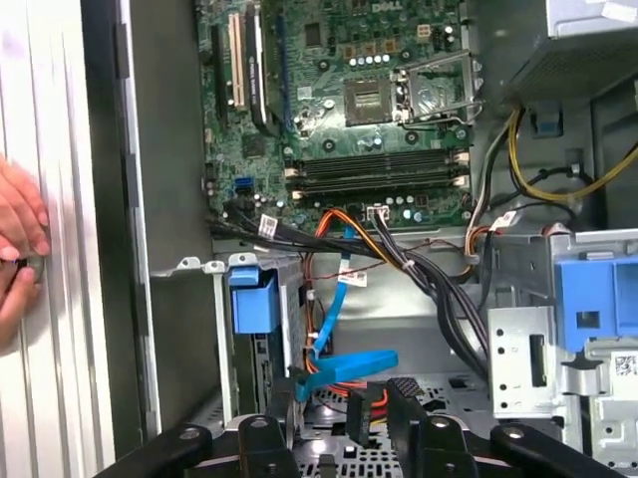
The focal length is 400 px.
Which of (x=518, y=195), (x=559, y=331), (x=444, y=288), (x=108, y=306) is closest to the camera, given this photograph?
(x=559, y=331)

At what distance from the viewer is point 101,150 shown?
22.6 cm

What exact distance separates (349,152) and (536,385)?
0.238 m

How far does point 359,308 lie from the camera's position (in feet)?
1.257

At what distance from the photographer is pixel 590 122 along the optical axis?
1.130ft

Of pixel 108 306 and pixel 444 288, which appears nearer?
pixel 108 306

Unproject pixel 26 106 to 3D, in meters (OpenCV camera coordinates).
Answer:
(-0.315, -0.149, 0.424)

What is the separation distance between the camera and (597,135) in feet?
1.108

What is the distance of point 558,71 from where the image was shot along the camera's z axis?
0.829 feet

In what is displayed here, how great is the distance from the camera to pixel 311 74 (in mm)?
367

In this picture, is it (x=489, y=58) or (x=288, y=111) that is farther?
(x=288, y=111)

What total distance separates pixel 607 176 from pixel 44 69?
1.771 ft

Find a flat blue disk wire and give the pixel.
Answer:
[350, 365]

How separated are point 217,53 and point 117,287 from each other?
25.1cm

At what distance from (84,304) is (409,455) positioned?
1.357 feet

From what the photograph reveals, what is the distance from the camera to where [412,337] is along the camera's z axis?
0.376 meters

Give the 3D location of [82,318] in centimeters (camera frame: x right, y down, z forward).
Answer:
(-25.3, 8.1, 42.3)

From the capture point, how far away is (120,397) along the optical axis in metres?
0.228
